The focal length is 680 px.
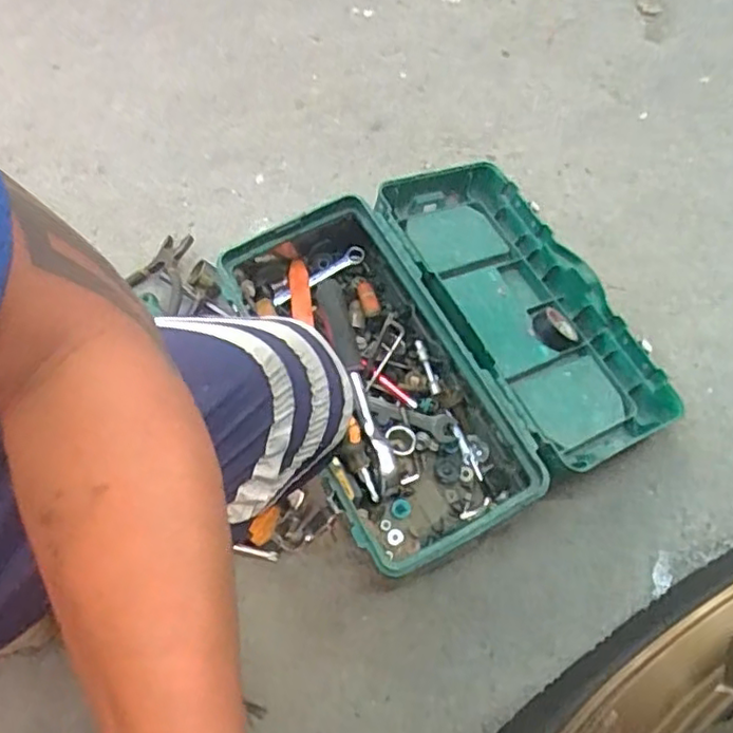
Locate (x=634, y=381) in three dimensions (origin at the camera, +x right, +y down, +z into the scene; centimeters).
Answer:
(27.8, 1.6, 70.5)

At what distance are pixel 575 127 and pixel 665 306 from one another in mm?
244

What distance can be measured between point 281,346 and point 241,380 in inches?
1.49

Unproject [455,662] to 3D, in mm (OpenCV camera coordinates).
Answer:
(84, 278, 639)

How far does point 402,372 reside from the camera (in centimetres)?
70.7

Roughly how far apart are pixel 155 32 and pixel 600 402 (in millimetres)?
817

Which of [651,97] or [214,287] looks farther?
[651,97]

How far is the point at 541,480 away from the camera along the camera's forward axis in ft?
1.915

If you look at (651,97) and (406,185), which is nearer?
(406,185)

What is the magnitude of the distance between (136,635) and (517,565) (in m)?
0.503

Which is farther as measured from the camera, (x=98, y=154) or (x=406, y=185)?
(x=98, y=154)

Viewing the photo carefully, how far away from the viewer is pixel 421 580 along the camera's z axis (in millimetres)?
663

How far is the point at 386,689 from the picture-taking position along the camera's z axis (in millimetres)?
617

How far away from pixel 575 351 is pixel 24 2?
37.87 inches

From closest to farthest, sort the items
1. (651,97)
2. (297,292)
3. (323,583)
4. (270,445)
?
(270,445) → (323,583) → (297,292) → (651,97)

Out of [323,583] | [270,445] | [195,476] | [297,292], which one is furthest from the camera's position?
[297,292]

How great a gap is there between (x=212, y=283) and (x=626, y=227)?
0.483 m

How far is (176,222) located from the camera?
847mm

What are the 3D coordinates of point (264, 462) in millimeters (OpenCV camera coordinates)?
(-72, 68, 483)

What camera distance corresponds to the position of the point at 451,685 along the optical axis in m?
0.629

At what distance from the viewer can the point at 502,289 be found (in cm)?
73.1

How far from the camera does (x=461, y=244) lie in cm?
76.9

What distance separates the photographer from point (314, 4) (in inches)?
38.27
